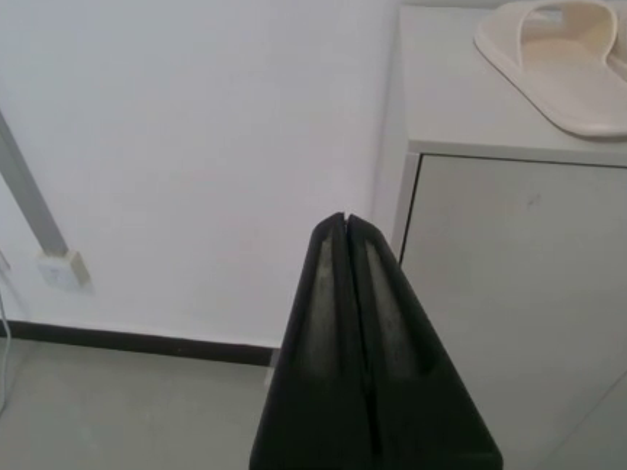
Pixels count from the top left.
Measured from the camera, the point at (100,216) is 26.6 inches away.
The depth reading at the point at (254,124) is 21.8 inches.
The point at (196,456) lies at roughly 30.4 inches from the camera.
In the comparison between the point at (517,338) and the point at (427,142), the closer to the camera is the point at (427,142).
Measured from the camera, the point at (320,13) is 18.5 inches away.
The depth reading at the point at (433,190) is 11.3 inches.
